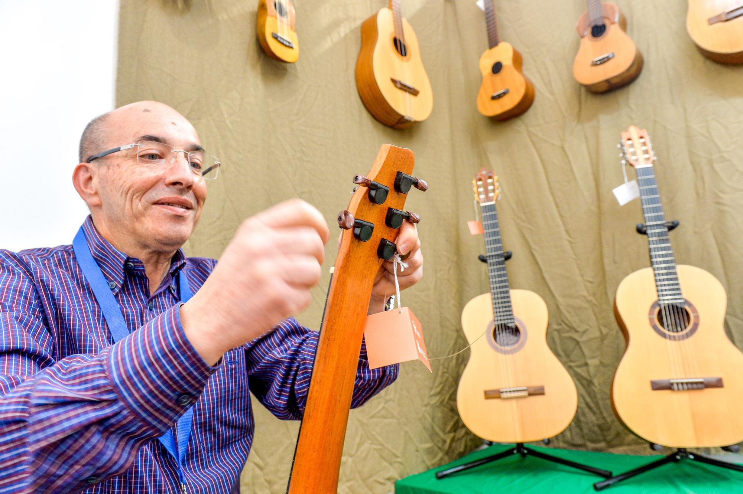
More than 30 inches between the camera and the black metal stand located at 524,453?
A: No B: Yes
B
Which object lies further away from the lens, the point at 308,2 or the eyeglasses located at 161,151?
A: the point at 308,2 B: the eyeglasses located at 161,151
A
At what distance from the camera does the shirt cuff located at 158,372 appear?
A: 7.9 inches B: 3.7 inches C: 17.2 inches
C
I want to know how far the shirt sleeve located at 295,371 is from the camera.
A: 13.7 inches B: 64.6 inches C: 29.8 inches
C
